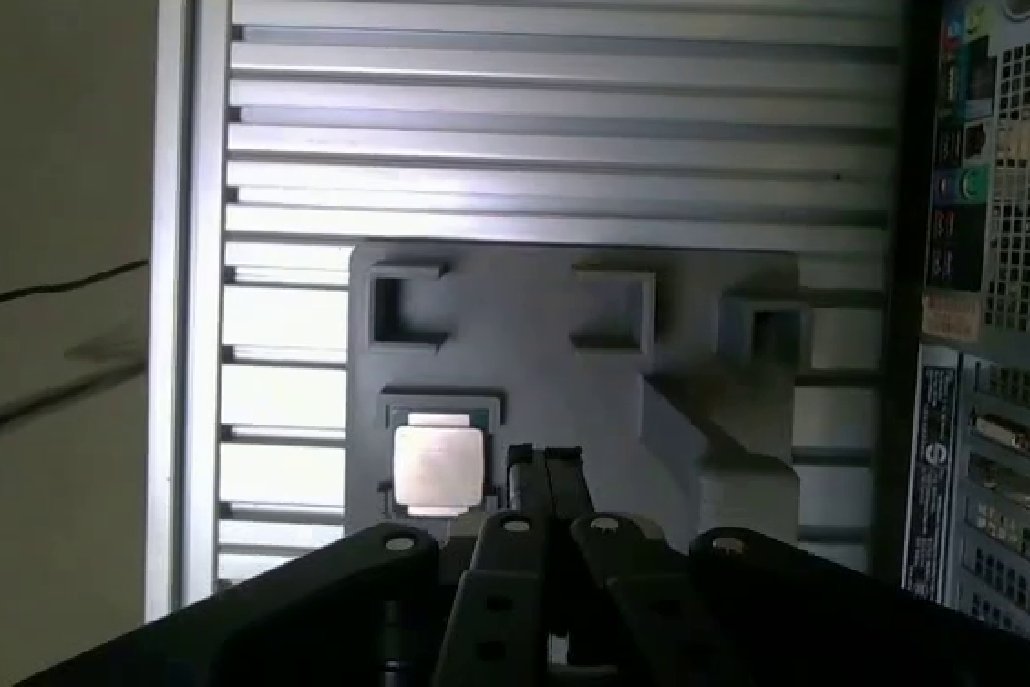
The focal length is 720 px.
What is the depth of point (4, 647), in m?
1.233
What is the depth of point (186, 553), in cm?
36.4
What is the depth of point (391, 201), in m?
0.355
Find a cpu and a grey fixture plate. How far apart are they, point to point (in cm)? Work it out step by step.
Cpu: at (436, 467), depth ≈ 33.7 cm
Grey fixture plate: at (505, 296), depth ≈ 34.9 cm
Offset in the image plane ≈ 8.6 cm
Depth offset = 34.9 − 33.7 = 1.2 cm
Distance = √(offset in the image plane² + depth offset²) = √(8.6² + 1.2²) = 8.7 cm
